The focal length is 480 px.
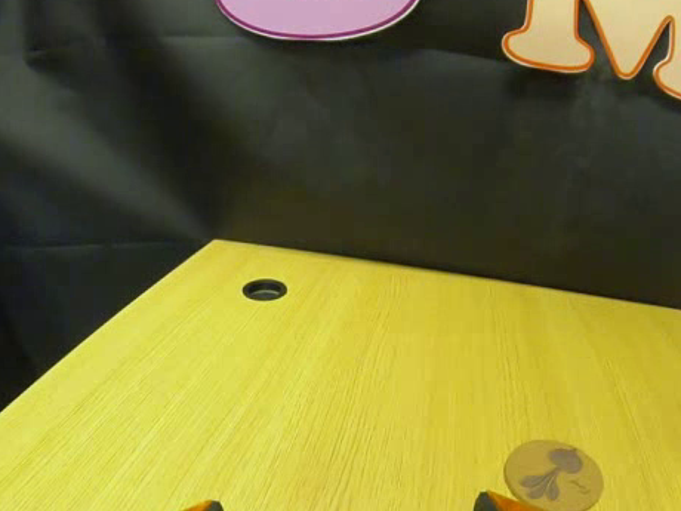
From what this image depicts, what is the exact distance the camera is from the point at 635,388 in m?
0.406

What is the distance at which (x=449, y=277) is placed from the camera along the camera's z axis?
0.635 meters

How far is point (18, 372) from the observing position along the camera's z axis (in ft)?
2.327

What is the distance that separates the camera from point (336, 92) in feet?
1.803

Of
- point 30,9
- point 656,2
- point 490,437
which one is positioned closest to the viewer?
point 490,437

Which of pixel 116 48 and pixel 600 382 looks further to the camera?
pixel 116 48

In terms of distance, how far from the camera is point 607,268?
0.592 m

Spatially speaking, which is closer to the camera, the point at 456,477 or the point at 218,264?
the point at 456,477

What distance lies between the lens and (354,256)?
2.159 feet

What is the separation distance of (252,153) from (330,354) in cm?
32.2

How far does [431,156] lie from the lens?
57.3cm

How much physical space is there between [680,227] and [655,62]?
0.259m

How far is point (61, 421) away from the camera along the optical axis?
0.306 metres

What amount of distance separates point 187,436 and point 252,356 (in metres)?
0.125

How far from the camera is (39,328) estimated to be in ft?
2.260

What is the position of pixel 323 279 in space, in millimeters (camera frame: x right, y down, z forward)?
(-22, 34, 602)

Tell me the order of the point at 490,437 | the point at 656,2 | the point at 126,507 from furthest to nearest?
the point at 656,2, the point at 490,437, the point at 126,507

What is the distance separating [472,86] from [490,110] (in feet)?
0.129

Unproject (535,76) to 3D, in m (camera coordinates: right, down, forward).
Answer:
(0.230, -0.252, 0.502)

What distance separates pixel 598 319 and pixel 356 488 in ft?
1.417

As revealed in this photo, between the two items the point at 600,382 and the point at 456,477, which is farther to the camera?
the point at 600,382

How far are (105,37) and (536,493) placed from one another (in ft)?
2.442

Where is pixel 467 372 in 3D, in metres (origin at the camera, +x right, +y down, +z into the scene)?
(0.121, 0.125, 0.427)
